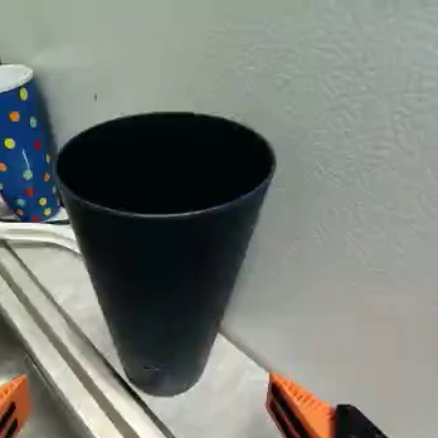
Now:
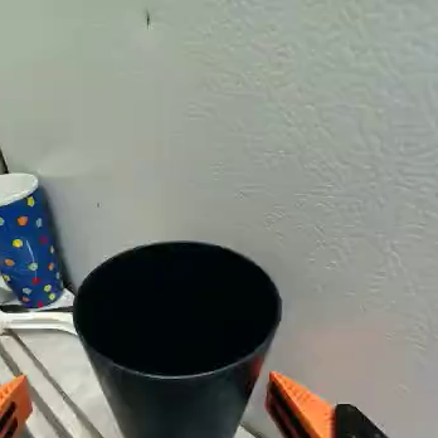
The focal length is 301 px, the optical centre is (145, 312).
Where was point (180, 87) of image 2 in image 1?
out of view
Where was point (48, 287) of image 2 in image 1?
[43, 200]
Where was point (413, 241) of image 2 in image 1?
[426, 85]
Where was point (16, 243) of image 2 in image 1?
[9, 143]
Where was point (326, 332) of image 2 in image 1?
[321, 219]
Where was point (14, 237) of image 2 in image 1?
[6, 135]
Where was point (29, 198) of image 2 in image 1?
[21, 89]
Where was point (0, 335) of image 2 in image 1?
out of view
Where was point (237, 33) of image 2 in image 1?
out of view
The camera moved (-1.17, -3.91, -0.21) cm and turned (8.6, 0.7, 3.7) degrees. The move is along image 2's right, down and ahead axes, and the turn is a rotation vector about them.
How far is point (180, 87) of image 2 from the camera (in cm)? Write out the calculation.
In image 1: out of view, so can't triangulate
Estimated depth: about 14.8 cm
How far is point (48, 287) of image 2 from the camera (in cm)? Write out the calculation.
In image 1: (43, 200)
Lens distortion: small
Without the rotation = (43, 200) rotated by (-8.6, -0.7, -3.7) degrees = (38, 255)
Parallax in y = 255 - 287 = -32 px
Pixels from centre = 255 - 312 = -57 px
Depth = (focal length * move down - pixels from centre * move ahead) / parallax = (301 * (-3.91) - (-57) * (-0.21)) / (-32) = (-1176.91 - 11.97) / (-32) = -1188.88 / (-32) = 37.2 cm
